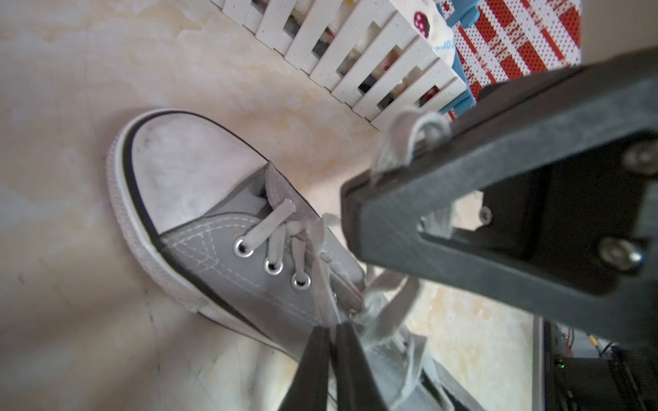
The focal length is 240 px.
Query: What is the depth value of the surface at 224,312?
Result: The surface at 224,312 sits about 113 mm away.
Query: What distance separates the surface at 427,60 from the surface at 532,229?
Result: Roughly 226 mm.
Query: For this image, is the camera closer to the surface at 533,350 or not, when compared with the surface at 363,51? Reply YES or NO.
Result: NO
Query: How far into the scene is the surface at 427,60, counting from the camera?
Result: About 243 mm from the camera.
Query: how far away is the surface at 89,103 from the camera in this shot
Result: It's 131 mm away.
Query: When you look at this picture and think about how far things are from the camera, which would you say is nearer, the surface at 86,306 or the surface at 532,229?
Result: The surface at 532,229 is the nearer one.
